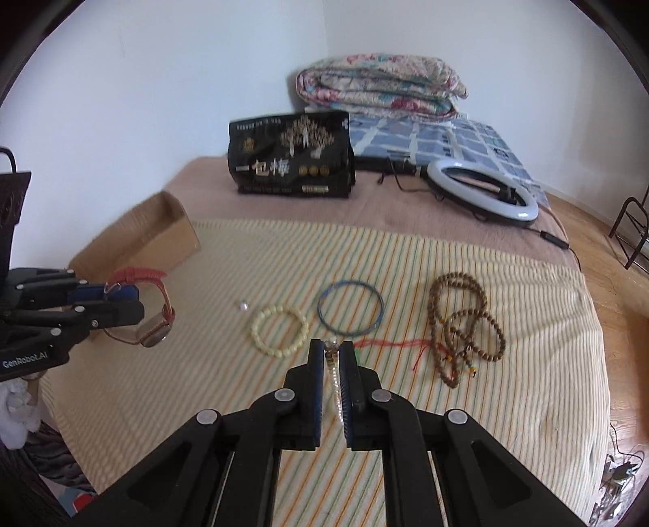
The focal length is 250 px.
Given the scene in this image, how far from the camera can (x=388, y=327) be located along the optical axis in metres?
0.243

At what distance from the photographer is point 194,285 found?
0.989 feet

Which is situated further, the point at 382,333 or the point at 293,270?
the point at 293,270

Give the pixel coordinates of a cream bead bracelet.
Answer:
[280, 330]

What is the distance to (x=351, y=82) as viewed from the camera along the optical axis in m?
0.824

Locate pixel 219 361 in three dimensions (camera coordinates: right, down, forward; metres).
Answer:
(-0.109, 0.082, 0.230)

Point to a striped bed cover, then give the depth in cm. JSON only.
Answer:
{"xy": [466, 402], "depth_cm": 18.2}

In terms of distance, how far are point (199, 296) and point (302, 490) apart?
0.819ft

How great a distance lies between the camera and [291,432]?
2.54 inches

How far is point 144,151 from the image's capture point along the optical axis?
456 mm

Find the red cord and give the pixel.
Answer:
(393, 344)

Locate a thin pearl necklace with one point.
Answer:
(336, 389)

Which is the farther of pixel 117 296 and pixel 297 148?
pixel 297 148

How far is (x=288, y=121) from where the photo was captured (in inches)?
14.06

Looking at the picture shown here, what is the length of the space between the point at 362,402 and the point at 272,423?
31 mm

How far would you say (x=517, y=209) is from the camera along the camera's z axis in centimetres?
32.2

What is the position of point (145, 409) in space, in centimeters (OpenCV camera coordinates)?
(-19.5, 13.9, 19.1)

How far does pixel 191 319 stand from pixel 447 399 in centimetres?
28.8

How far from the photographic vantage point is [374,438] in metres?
0.066

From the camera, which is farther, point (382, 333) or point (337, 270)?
point (337, 270)

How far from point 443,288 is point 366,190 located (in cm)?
25.0
